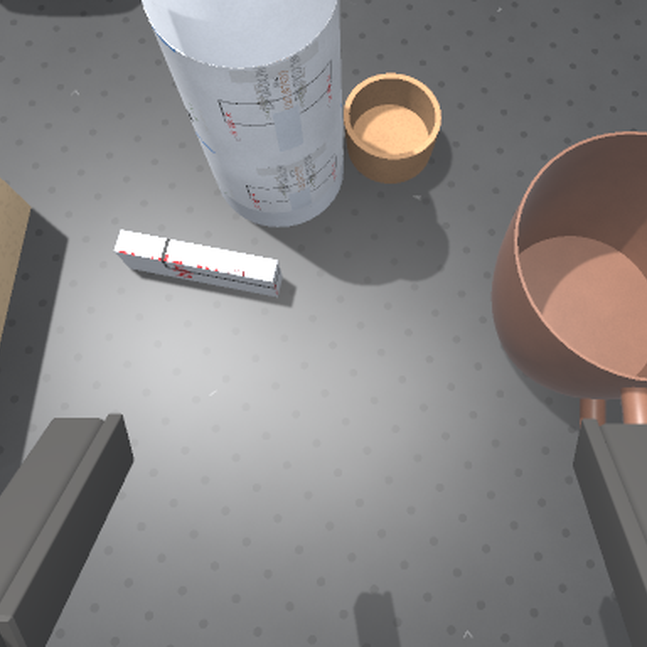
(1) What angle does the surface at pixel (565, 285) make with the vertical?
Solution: 90°.
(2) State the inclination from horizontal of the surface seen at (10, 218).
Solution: 90°.
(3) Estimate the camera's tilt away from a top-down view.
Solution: 16°.
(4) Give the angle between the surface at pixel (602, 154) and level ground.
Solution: 89°.
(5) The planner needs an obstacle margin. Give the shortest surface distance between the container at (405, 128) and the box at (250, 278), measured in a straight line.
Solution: 0.060 m.
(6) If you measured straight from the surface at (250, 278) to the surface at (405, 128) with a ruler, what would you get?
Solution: 0.103 m.
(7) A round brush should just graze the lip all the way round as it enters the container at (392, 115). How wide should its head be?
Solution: 0.037 m.
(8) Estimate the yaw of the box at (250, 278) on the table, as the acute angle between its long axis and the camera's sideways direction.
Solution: 12°.
